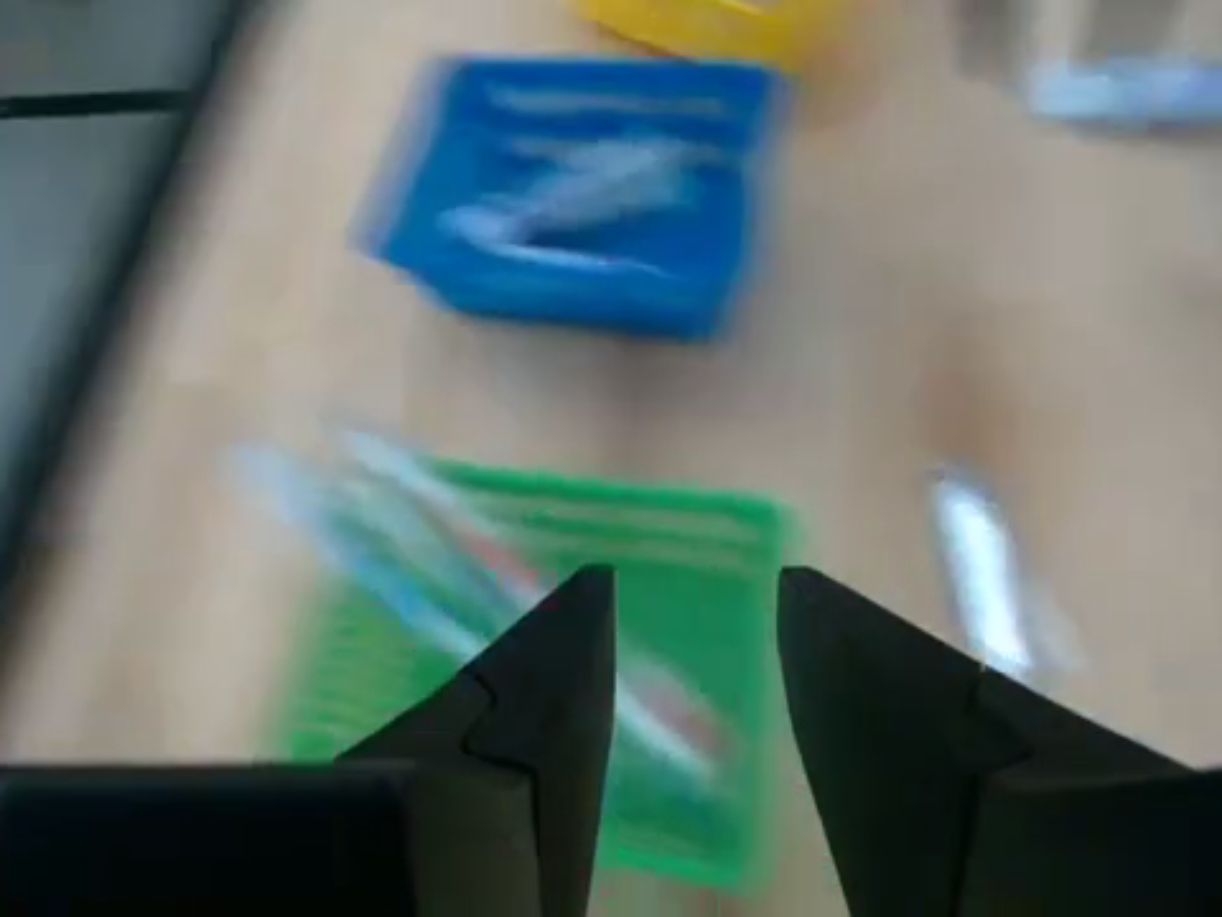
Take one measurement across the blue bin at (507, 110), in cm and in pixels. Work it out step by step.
Physical size ≈ 11.6 cm
Edge pixels: (554, 321), (585, 58)
Size in pixels = sqrt((585 - 554)^2 + (321 - 58)^2) = 265 px
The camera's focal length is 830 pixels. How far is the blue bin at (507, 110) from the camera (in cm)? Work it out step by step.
Depth = focal length * physical size / size in pixels = 830 * 11.6 / 265 = 36.3 cm
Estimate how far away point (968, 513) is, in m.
0.297
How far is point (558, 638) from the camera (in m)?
0.083
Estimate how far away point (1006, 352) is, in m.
0.330
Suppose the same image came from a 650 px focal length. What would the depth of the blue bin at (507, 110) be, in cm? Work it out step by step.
Depth = focal length * physical size / size in pixels = 650 * 11.6 / 265 = 28.5 cm
